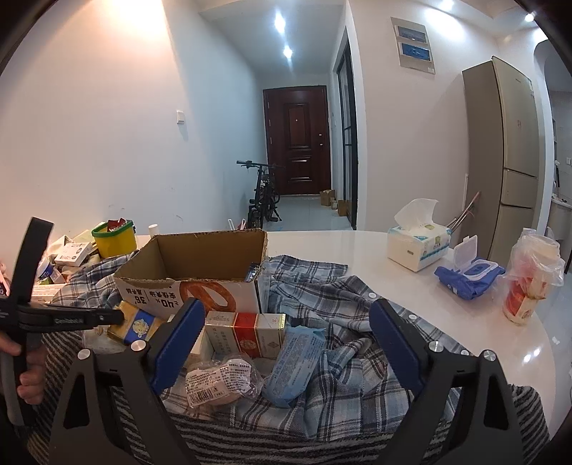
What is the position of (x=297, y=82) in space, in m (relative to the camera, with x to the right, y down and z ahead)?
(0.242, -2.949, 3.369)

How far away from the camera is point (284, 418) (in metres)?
0.146

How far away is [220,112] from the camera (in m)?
1.848

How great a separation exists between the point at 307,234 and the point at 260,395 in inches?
17.42

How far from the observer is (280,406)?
0.161m

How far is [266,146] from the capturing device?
3.936 metres

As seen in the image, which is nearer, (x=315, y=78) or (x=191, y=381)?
(x=191, y=381)

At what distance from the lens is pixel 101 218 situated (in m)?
0.682

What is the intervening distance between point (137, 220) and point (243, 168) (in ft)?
6.247

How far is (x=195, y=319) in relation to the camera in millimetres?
98

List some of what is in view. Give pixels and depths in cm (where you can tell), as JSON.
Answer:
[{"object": "red-and-white carton", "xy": [247, 334], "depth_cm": 21.1}, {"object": "blue plastic packet", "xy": [293, 361], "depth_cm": 17.5}, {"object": "striped towel", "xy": [271, 444]}, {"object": "blue plaid cloth", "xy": [340, 322], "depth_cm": 25.2}, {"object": "tissue pack", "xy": [416, 246], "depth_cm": 35.4}, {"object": "open blue wipes pouch", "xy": [468, 273], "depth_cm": 29.4}]

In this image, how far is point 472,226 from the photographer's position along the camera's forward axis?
128.9 cm

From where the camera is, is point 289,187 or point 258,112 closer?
point 258,112

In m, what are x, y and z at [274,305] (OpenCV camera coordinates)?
(-0.014, 0.092, 0.293)

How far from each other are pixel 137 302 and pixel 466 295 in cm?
49.2

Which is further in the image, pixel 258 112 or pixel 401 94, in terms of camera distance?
pixel 258 112

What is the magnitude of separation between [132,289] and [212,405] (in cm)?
17.9

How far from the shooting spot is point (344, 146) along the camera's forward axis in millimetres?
2875
